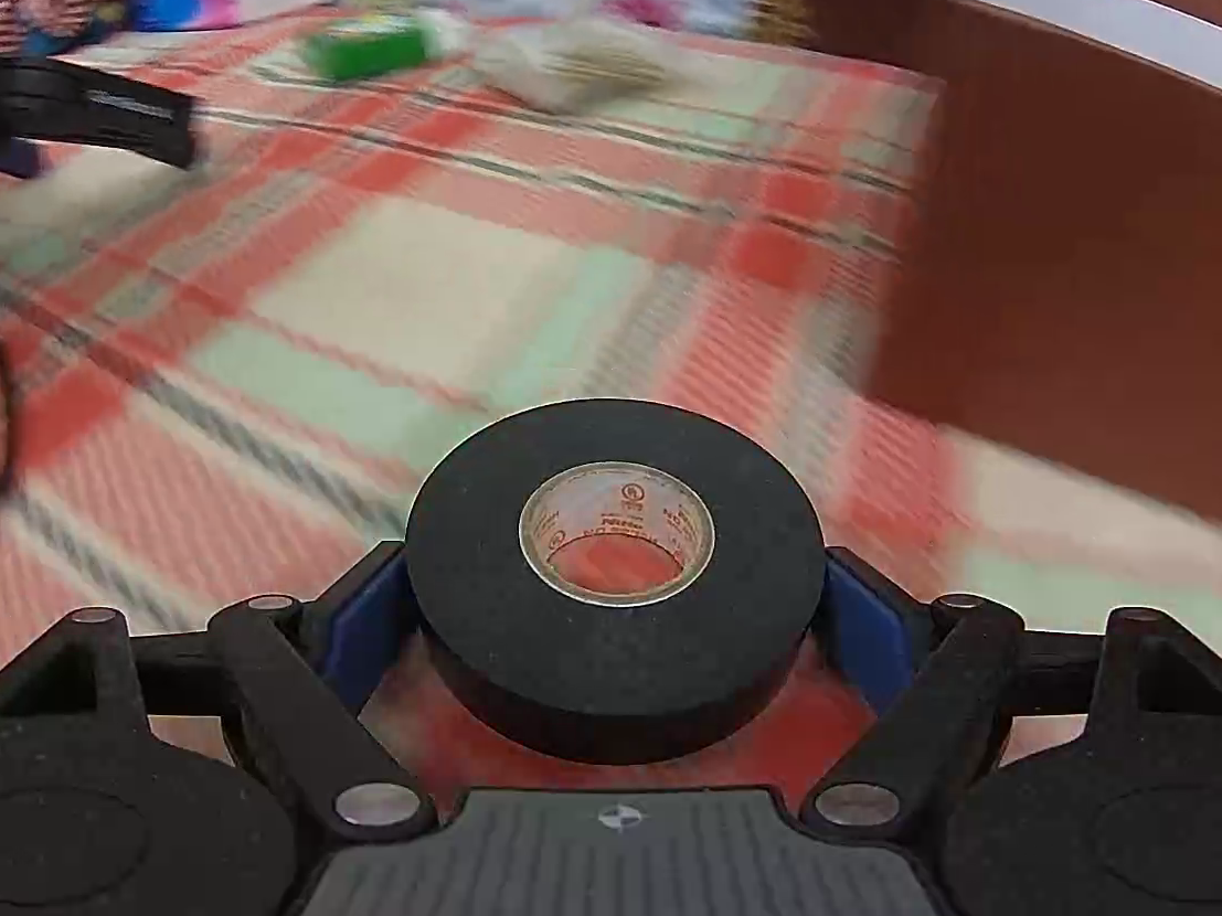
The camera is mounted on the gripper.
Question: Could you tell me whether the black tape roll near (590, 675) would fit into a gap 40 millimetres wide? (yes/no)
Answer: no

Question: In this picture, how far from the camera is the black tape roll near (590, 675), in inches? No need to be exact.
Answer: approximately 4 inches

